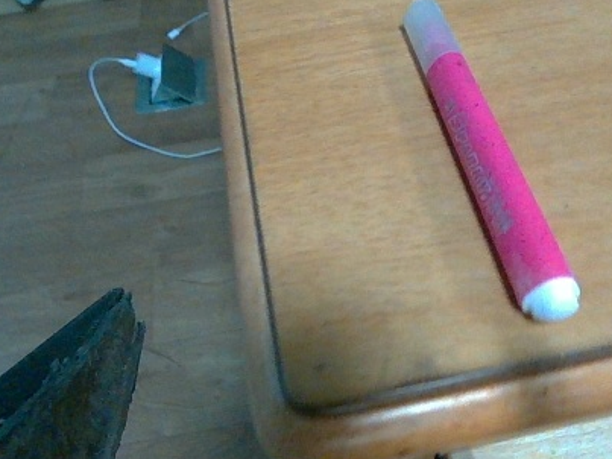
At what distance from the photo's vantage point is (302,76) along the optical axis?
230 mm

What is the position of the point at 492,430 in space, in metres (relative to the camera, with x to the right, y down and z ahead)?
(0.048, 0.052, 0.158)

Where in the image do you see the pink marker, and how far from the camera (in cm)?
(489, 160), 18.0 cm

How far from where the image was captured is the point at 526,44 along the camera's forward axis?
9.03 inches

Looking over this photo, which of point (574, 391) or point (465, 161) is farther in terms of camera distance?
point (465, 161)

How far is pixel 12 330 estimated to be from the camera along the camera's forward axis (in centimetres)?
78.6

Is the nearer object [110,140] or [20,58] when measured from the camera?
[110,140]

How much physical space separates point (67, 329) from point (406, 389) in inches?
3.73

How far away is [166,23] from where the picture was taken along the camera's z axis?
1130mm

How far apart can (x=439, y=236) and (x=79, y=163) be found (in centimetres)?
86.0

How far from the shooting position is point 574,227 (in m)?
0.178

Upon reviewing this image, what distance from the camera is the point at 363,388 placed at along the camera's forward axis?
156 mm

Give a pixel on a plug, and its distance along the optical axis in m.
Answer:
(148, 64), 1.005 m

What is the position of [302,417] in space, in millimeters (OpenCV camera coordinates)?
(-1, 47, 156)

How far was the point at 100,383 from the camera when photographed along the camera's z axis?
3.49 inches

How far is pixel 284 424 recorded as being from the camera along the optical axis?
0.517 ft

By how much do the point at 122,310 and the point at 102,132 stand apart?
37.14 inches

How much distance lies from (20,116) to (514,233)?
3.328 ft

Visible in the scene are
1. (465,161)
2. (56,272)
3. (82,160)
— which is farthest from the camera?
(82,160)
